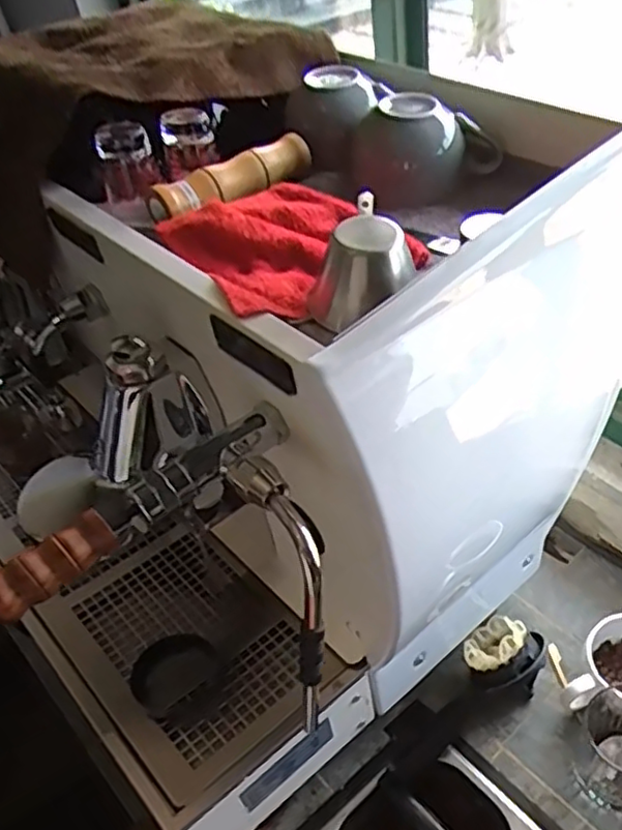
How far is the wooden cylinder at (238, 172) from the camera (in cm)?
52.6
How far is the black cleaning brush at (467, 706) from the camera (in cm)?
67.4
